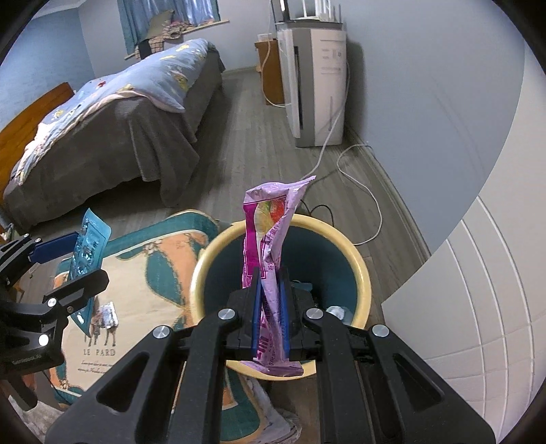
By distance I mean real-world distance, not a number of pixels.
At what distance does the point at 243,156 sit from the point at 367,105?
1.966 ft

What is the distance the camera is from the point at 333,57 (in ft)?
1.972

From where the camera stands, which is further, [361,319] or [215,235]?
[215,235]

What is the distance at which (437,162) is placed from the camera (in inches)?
14.89

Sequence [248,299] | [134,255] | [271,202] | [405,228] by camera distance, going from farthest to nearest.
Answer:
[405,228] → [134,255] → [271,202] → [248,299]

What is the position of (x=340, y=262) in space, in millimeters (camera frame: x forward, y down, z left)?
(327, 64, -114)

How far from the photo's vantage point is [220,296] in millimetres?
343

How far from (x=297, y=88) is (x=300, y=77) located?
0.193 ft

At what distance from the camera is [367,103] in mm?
667

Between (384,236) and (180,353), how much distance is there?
0.669 metres

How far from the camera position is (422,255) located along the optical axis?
1.587 feet

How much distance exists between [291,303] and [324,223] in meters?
0.266

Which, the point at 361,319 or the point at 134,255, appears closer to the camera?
the point at 361,319

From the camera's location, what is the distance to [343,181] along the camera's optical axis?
77.1 cm

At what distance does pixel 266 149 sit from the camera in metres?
0.964

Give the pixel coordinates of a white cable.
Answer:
(367, 189)

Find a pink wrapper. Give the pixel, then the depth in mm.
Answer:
[270, 246], 106 mm

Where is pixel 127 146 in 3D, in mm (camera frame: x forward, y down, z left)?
(605, -284, 529)

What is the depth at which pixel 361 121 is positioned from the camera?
2.497ft
